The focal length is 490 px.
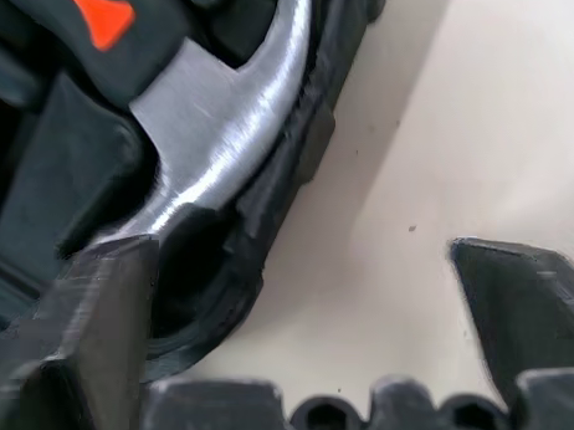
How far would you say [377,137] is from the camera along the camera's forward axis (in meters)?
0.124

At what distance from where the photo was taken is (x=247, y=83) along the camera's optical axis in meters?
0.111

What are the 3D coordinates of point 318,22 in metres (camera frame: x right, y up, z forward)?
(0.007, 0.044, 0.114)

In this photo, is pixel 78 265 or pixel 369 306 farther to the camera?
pixel 369 306

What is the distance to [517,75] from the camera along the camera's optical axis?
0.120 metres

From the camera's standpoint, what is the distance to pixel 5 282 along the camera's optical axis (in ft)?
0.407

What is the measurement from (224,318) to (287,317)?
19mm

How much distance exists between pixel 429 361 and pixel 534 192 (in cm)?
4.7

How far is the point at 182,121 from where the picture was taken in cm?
11.3

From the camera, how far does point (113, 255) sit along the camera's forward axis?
8.5 centimetres

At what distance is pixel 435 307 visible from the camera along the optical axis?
117 millimetres

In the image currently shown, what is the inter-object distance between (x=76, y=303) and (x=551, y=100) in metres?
0.112

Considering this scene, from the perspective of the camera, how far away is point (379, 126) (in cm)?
12.4

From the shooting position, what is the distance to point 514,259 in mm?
85

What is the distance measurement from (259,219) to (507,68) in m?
0.070

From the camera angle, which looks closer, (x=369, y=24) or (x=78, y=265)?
(x=78, y=265)

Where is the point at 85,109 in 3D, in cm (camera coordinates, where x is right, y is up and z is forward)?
(-5.1, 2.7, 12.4)

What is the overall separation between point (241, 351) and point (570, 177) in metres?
0.089

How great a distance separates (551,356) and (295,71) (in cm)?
7.5

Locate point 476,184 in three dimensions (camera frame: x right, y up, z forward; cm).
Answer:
(4.5, 0.7, 11.9)
